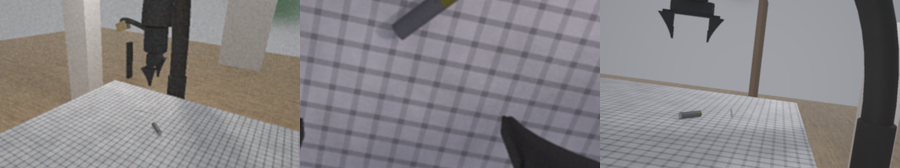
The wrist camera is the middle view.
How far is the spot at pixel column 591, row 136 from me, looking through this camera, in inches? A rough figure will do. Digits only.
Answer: 15
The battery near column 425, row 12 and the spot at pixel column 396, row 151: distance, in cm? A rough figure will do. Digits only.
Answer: 13
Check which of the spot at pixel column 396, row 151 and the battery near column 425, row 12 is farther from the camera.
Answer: spot at pixel column 396, row 151
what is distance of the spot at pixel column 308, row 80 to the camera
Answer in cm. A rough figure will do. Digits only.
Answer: 32
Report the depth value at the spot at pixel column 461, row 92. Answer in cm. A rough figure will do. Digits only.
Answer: 34
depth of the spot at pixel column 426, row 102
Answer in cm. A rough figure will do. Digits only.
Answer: 34
